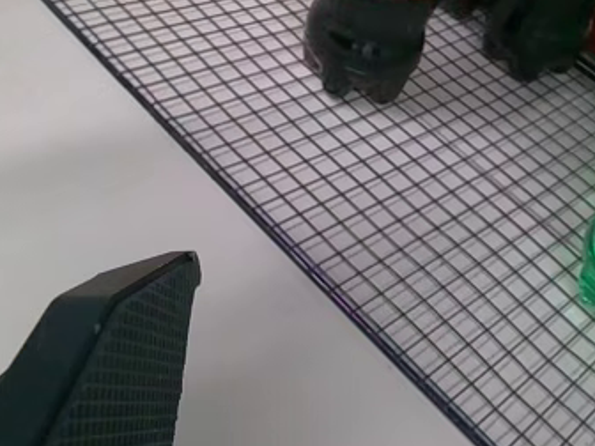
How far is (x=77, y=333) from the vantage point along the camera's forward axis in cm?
7.3

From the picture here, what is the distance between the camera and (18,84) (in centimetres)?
32.0

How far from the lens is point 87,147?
303mm

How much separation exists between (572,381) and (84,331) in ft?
0.807

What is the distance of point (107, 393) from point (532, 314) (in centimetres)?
25.1

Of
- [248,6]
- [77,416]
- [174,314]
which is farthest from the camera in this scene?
[248,6]

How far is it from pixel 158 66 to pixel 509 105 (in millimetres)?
198

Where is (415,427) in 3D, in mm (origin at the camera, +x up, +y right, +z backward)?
(-73, 42, -244)

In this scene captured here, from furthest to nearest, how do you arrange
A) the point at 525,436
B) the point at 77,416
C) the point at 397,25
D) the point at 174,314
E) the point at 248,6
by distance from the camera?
the point at 248,6, the point at 397,25, the point at 525,436, the point at 174,314, the point at 77,416

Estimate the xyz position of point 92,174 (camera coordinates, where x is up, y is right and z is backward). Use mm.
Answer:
(20, -82, -293)

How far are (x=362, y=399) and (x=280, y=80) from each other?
18.4cm

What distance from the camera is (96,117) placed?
0.316 meters

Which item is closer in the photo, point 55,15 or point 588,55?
point 55,15

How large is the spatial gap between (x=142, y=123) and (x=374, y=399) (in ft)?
0.530

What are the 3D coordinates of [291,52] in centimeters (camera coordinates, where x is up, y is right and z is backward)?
(9.3, -0.2, -38.6)

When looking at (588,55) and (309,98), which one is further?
(588,55)

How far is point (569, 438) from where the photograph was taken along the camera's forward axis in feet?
0.830

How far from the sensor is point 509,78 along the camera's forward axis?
1.382 feet

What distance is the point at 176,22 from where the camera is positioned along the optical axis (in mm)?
379

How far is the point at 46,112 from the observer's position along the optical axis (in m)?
0.312

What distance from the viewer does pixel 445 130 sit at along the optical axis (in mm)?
372

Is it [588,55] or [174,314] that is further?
[588,55]

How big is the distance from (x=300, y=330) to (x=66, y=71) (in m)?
0.168
